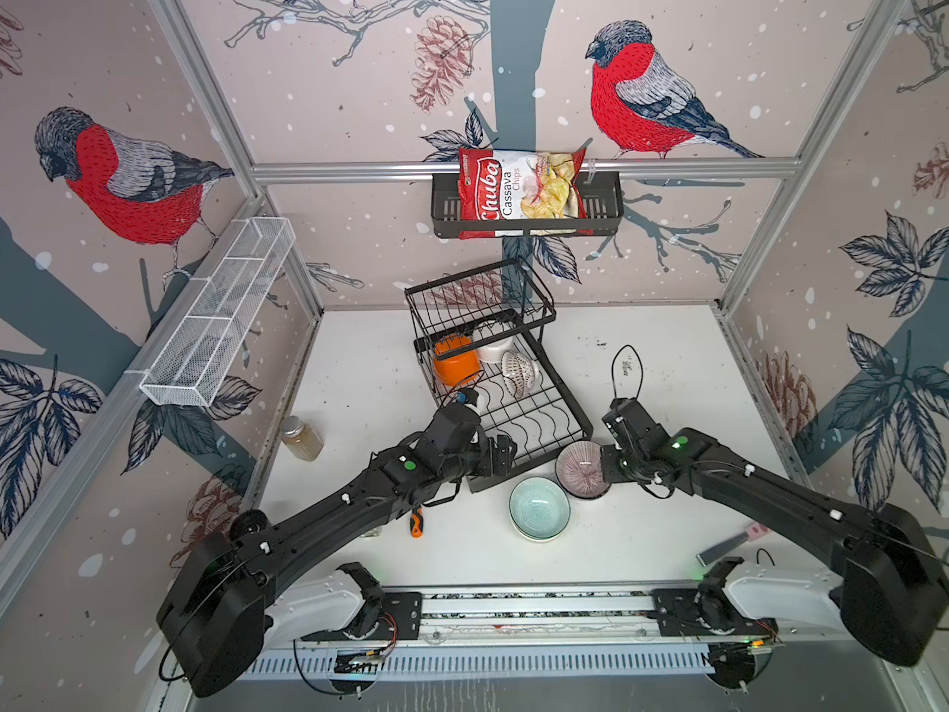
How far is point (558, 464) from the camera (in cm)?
86.7
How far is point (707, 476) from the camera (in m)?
0.552
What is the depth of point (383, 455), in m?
0.604
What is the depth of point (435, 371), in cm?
104.0
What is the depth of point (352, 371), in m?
1.095
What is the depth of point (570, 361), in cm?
111.6
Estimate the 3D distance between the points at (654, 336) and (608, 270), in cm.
22.1
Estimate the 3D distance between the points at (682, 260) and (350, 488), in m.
1.011
